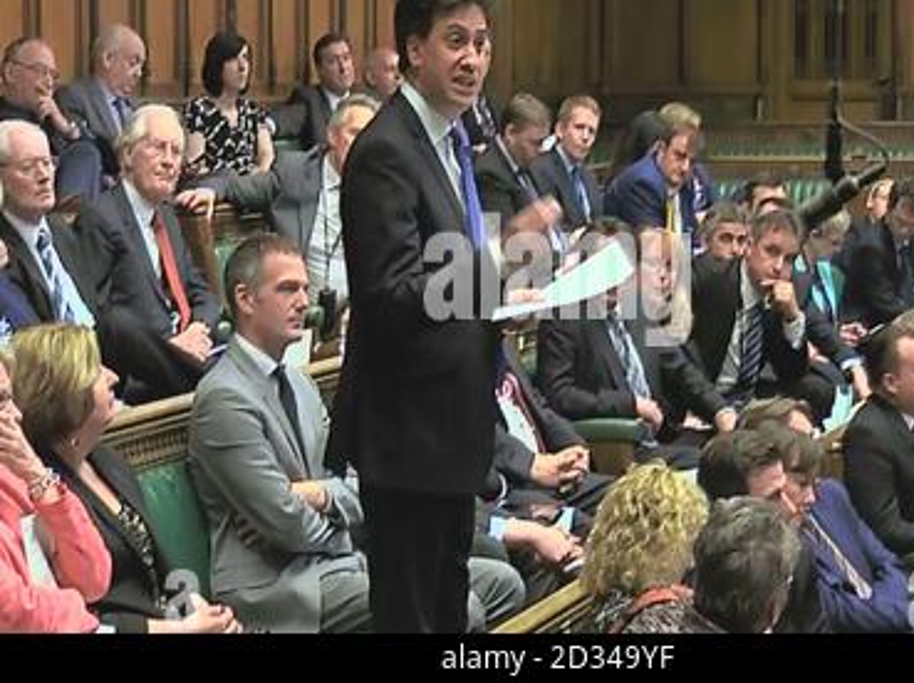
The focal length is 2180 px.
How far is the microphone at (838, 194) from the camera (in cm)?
791.4
